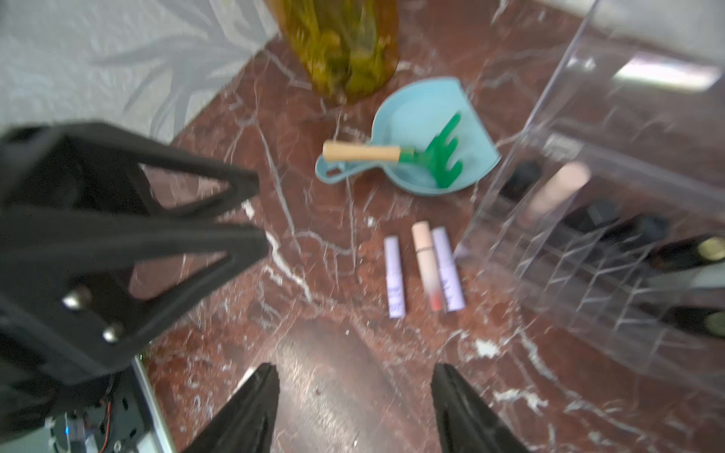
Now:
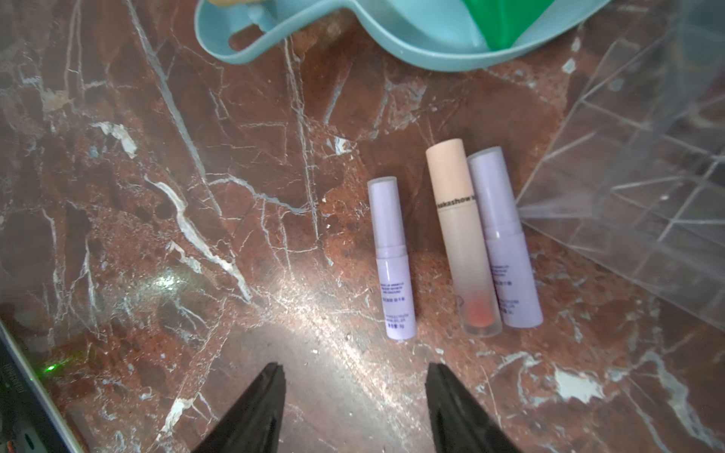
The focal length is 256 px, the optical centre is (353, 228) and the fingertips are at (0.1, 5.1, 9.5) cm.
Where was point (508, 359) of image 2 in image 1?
[453, 334]
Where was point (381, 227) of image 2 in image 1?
[389, 259]
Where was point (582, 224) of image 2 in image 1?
[482, 266]
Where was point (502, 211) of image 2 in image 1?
[445, 256]
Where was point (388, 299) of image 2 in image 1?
[391, 295]
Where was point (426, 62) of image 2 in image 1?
[413, 190]
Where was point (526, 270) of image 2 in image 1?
[457, 284]
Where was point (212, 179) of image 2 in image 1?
[298, 233]
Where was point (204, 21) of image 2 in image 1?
[319, 165]
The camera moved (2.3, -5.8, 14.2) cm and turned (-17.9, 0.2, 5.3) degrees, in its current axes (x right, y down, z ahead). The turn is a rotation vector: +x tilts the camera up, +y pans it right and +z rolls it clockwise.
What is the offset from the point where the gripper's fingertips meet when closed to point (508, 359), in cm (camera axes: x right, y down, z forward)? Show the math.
In image 1: (453, 334)
Lens distortion: small
Without the rotation = (453, 334) rotated by (17.9, -0.2, -5.3) degrees = (450, 240)
Disparity in y = 240 - 359 = -119 px
Pixels from centre = 240 - 228 = 12 px
Depth = (focal length · move down - pixels from centre · move ahead) / disparity = (256 · (-5.8) - 12 · 14.2) / (-119) = (-1484.8 - 170.4) / (-119) = -1655.2 / (-119) = 13.9 cm
Right of the camera ≈ 8.4 cm
Down from the camera ≈ 6.7 cm
Offset = (right, down, depth) - fingertips = (8.4, 6.7, 13.9) - (0.1, 5.1, 9.5) = (8.3, 1.6, 4.4) cm
Between the fingers? no
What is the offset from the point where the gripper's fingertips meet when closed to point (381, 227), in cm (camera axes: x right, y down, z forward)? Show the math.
In image 1: (389, 259)
Lens distortion: small
Without the rotation = (389, 259) rotated by (17.9, -0.2, -5.3) degrees = (388, 175)
Disparity in y = 175 - 227 = -52 px
Pixels from centre = 175 - 228 = -53 px
Depth = (focal length · move down - pixels from centre · move ahead) / disparity = (256 · (-5.8) - (-53) · 14.2) / (-52) = (-1484.8 - (-752.6)) / (-52) = -732.2 / (-52) = 14.1 cm
Right of the camera = (x - centre x) · depth / focal length = (381 - 353) · 14.1 / 256 = 1.5 cm
Down from the camera = (y - centre y) · depth / focal length = (227 - 228) · 14.1 / 256 = -0.1 cm
Offset = (right, down, depth) - fingertips = (1.5, -0.1, 14.1) - (0.1, 5.1, 9.5) = (1.4, -5.2, 4.6) cm
Between the fingers? no
